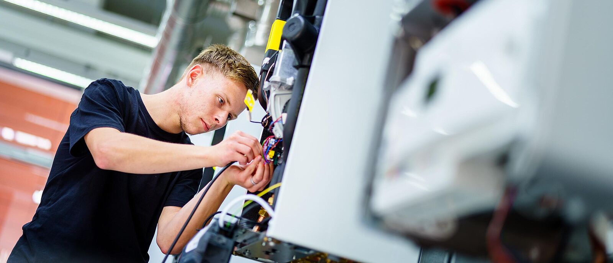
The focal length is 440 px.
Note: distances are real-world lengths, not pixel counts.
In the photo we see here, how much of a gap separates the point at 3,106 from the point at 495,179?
7.64m

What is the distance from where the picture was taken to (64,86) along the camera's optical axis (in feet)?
20.1

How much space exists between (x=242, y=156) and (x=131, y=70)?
17.6 feet

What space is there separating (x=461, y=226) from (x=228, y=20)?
10.4ft

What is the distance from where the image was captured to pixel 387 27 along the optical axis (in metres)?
0.75

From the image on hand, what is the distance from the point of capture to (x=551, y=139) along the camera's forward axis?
0.35 metres

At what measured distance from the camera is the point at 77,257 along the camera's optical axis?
1.30m

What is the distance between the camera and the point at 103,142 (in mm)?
1054

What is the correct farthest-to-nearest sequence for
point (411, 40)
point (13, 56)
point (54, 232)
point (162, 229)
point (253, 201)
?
1. point (13, 56)
2. point (162, 229)
3. point (54, 232)
4. point (253, 201)
5. point (411, 40)

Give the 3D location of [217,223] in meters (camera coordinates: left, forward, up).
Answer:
(0.16, 0.81, -0.17)

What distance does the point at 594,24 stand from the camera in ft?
1.24

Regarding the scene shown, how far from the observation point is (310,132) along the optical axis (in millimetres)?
677

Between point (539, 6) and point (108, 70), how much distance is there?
241 inches

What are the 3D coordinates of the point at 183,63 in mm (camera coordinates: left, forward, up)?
(1112, 4027, 616)

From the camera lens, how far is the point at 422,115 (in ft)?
1.48

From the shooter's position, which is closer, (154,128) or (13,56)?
(154,128)

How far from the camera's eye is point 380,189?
520 millimetres

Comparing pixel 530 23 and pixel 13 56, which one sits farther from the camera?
pixel 13 56

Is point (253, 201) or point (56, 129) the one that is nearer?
point (253, 201)

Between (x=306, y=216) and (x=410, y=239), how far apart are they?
0.56ft

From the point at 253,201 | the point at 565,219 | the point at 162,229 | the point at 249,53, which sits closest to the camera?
the point at 565,219

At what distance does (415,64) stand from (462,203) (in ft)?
0.58

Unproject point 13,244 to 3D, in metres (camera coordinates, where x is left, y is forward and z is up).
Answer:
(4.37, 6.64, -1.69)
